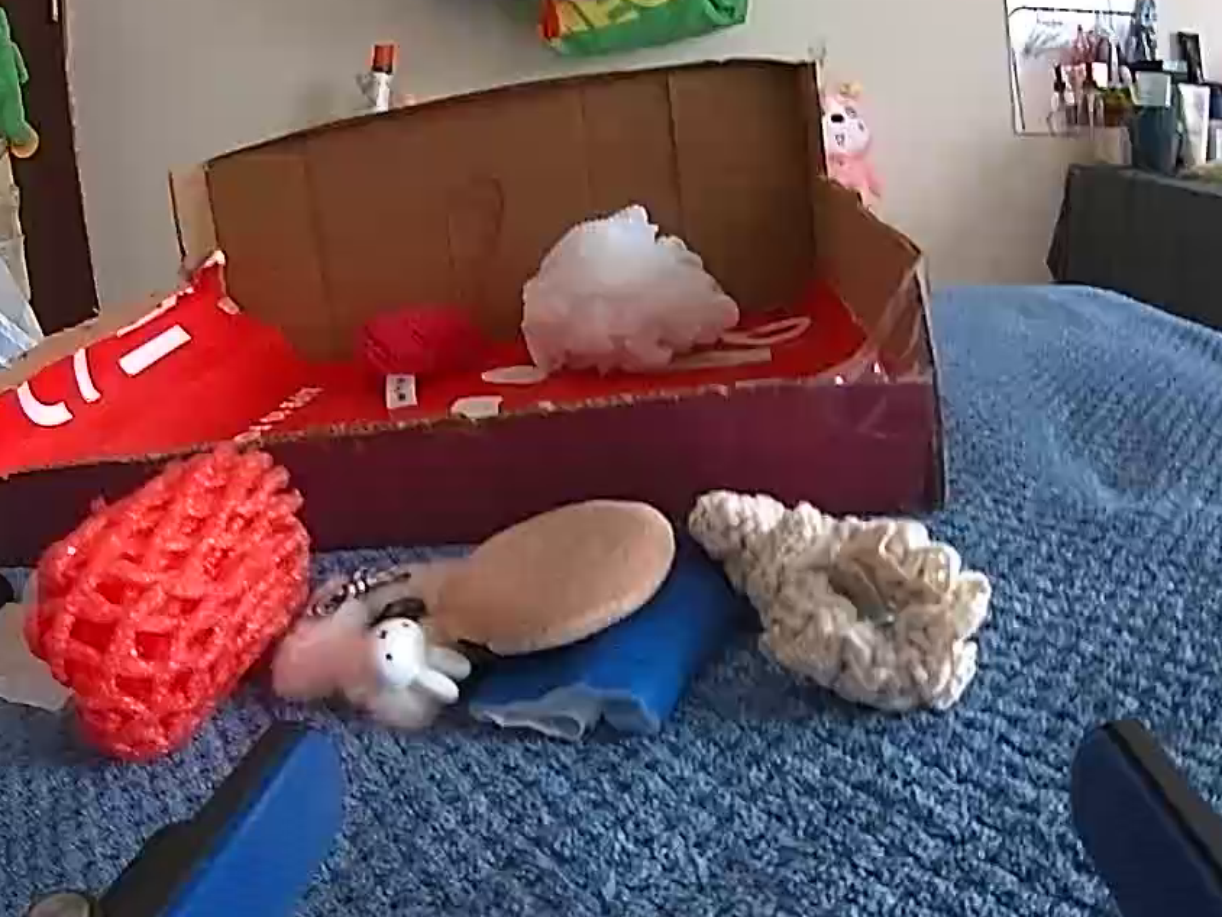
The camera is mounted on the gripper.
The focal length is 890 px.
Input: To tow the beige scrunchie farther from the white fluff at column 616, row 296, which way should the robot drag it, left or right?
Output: right
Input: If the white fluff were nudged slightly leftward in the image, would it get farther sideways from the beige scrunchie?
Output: yes
